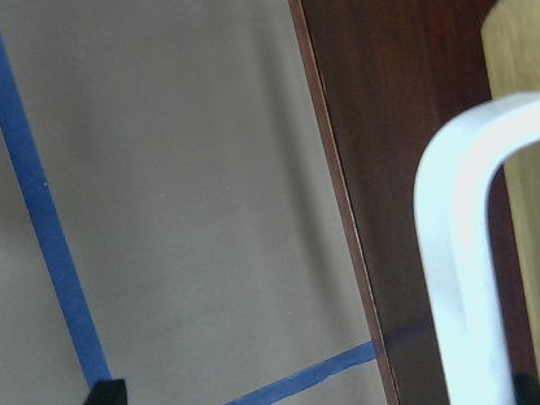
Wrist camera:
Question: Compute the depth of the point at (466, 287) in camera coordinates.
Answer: 12.8 cm

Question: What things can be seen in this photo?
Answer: Grey-brown surface, blue tape strips, dark brown wood, curved white object, pale yellowish piece, small black parts at the bottom edge

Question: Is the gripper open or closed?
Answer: It looks open, with dark tips set wide apart

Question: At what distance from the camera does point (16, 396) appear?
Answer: 24.6 cm

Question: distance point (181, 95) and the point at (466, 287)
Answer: 16.0 cm

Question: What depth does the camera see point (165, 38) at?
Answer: 24.6 cm

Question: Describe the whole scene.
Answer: A plain grey-brown surface marked with strips of blue tape fills the left and middle of the view. A dark reddish-brown wooden piece runs diagonally along the right, with a pale yellowish piece beyond it. A smooth, curved white object is in front of them at the right, and small black parts poke in at the bottom edge.

